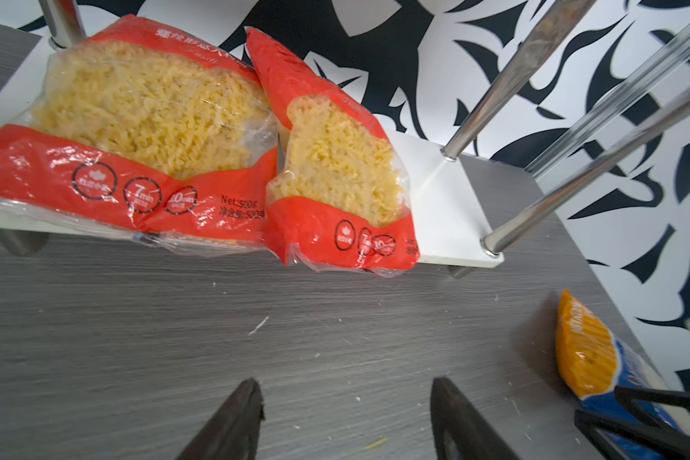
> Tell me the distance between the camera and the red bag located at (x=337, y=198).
224 millimeters
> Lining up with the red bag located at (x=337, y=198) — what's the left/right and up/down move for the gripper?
left 2 millimeters and up 12 millimeters
